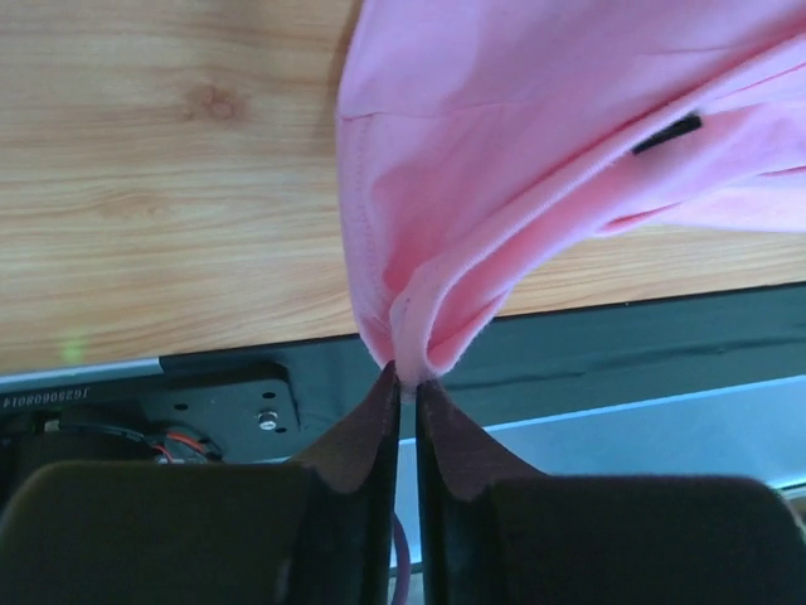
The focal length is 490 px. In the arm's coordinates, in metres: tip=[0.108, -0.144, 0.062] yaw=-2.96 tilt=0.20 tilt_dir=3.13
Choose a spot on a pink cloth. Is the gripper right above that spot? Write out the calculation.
Pink cloth: at (494, 116)
Where the gripper would land: (379, 244)
Gap right in the image ≈ 0.036 m
Gap up in the image ≈ 0.050 m
Image right, in the arm's axes = (cos(yaw), sin(yaw)) = (cos(-2.96), sin(-2.96)) = (-0.984, -0.181)
Image up, in the arm's axes = (-sin(yaw), cos(yaw)) = (0.181, -0.984)
Move = gap right × image right + gap up × image up = 0.036 × (-0.984, -0.181) + 0.050 × (0.181, -0.984) = (-0.026, -0.056) m
Target = tip + move = (0.108, -0.144) + (-0.026, -0.056) = (0.082, -0.200) m
Distance to move = √((-0.026)² + (-0.056)²) = 0.062 m
Lined up (within 0.02 m)? 0.062 ≥ 0.02, so no
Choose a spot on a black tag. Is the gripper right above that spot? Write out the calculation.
Black tag: at (686, 125)
Where the gripper would land: (379, 244)
Gap right in the image ≈ 0.098 m
Gap up in the image ≈ 0.045 m
Image right, in the arm's axes = (cos(yaw), sin(yaw)) = (cos(-2.96), sin(-2.96)) = (-0.984, -0.181)
Image up, in the arm's axes = (-sin(yaw), cos(yaw)) = (0.181, -0.984)
Move = gap right × image right + gap up × image up = 0.098 × (-0.984, -0.181) + 0.045 × (0.181, -0.984) = (-0.088, -0.062) m
Target = tip + move = (0.108, -0.144) + (-0.088, -0.062) = (0.020, -0.206) m
Distance to move = √((-0.088)² + (-0.062)²) = 0.108 m
Lined up (within 0.02 m)? 0.108 ≥ 0.02, so no
